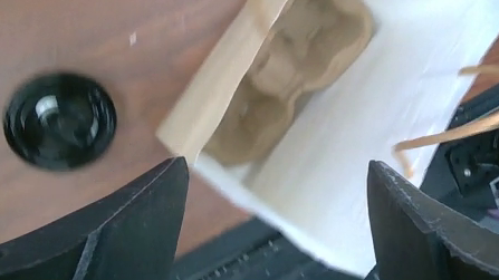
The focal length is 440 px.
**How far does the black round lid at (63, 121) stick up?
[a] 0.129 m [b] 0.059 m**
[b]

